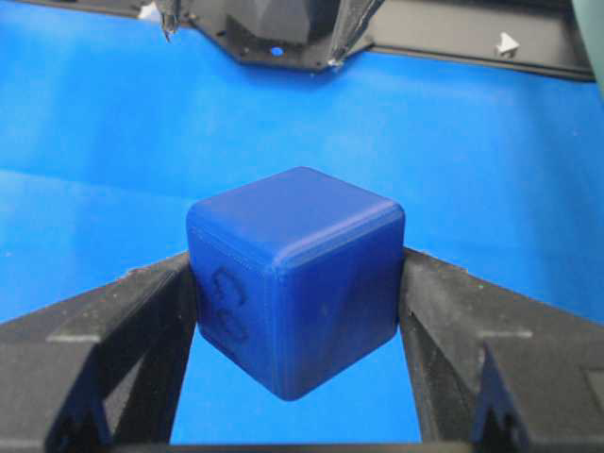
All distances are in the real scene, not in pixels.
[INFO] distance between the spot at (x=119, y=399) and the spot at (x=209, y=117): 49.5 cm.
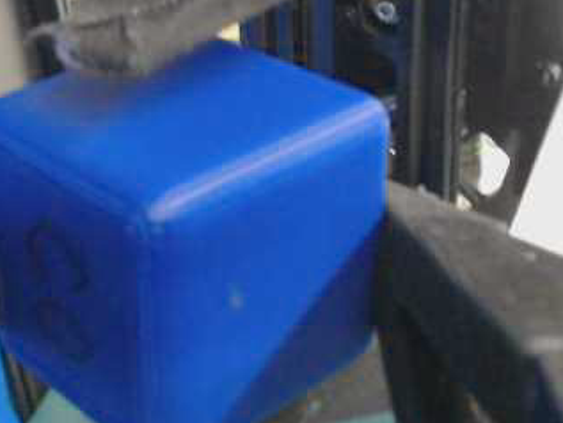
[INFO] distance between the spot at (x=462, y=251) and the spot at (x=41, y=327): 5.4 cm.
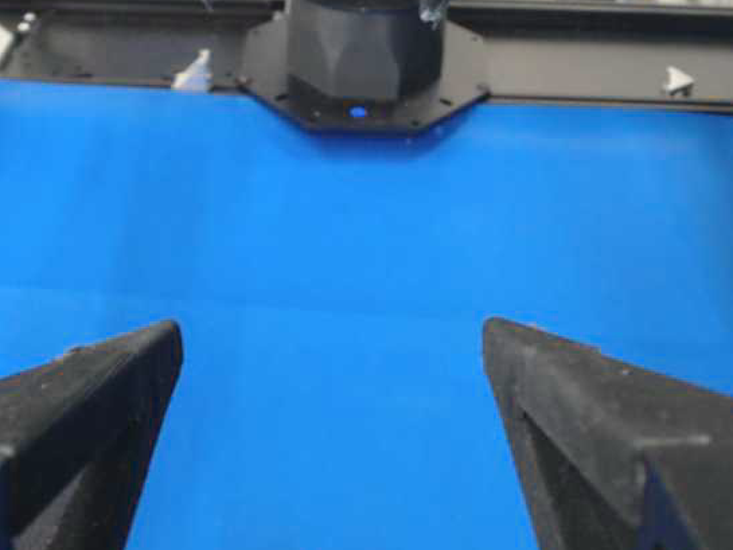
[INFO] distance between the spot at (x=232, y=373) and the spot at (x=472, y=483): 14.9 cm.
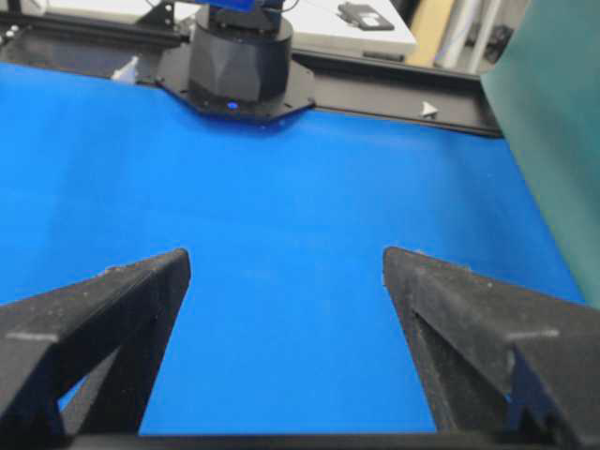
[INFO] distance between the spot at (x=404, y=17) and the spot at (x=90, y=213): 206.0 cm.
